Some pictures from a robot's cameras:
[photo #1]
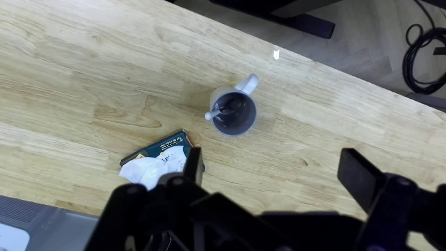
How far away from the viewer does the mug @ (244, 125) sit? 48.3 centimeters.
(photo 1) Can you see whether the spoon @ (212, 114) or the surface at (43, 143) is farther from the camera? The surface at (43, 143).
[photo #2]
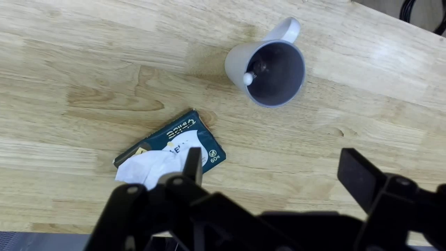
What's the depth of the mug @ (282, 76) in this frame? 37.0 centimeters.
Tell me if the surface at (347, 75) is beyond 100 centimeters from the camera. No.
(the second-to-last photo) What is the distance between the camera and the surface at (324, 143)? 63.6 centimeters.
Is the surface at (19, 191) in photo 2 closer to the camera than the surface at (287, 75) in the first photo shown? Yes.
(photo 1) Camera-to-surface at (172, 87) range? 55.2 centimeters.
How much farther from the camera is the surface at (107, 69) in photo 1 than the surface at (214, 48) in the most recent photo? 11.1 centimeters.
